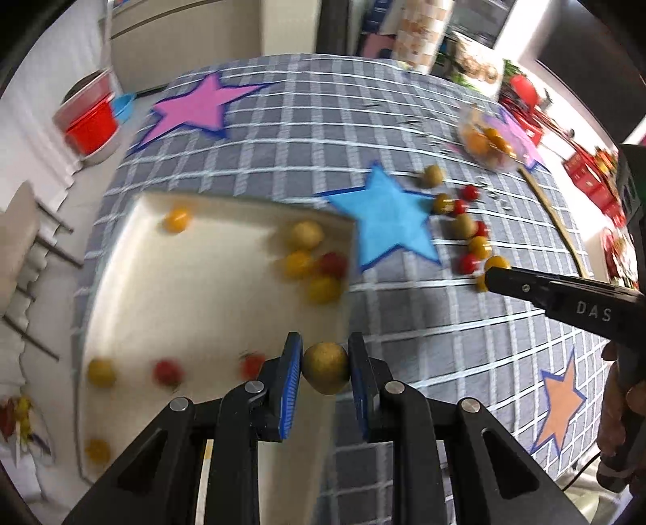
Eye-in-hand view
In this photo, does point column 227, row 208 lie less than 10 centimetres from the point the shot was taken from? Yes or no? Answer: No
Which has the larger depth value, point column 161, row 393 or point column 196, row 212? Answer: Point column 196, row 212
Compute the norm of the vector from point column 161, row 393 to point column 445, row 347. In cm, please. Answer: Approx. 24.1 centimetres
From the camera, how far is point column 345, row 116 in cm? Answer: Approx. 28.3 centimetres
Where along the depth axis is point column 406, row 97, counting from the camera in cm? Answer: Approx. 32.8 centimetres
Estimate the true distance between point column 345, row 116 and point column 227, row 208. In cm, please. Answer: Approx. 21.1 centimetres
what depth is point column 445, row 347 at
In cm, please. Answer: Approx. 19.2 centimetres
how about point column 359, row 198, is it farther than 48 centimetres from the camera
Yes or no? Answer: No
